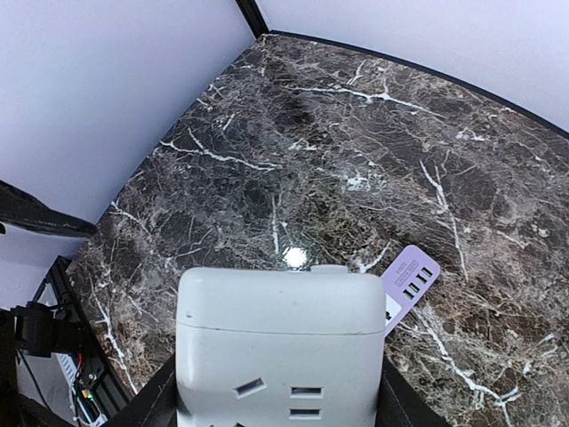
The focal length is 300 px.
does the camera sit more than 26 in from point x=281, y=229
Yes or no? no
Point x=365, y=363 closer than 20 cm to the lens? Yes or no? yes
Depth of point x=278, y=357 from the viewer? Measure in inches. Approximately 2.7 in.
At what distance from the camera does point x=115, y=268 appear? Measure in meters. Somewhere near 0.492 m.
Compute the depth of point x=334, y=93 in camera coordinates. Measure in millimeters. The depth is 475 mm.
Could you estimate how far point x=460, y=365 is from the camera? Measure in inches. Close to 10.4 in.
